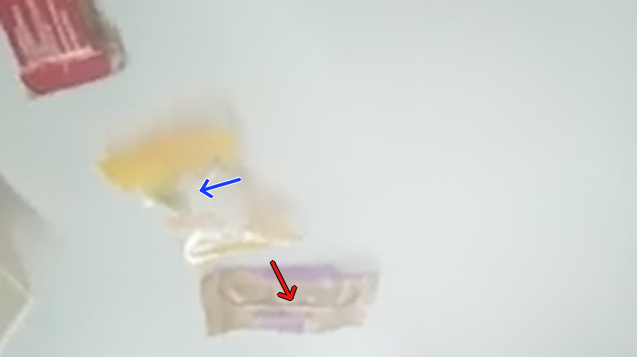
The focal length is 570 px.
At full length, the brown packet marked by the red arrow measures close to 8.4 cm.
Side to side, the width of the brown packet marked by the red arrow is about 3.2 cm.
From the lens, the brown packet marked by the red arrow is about 26.3 cm away.
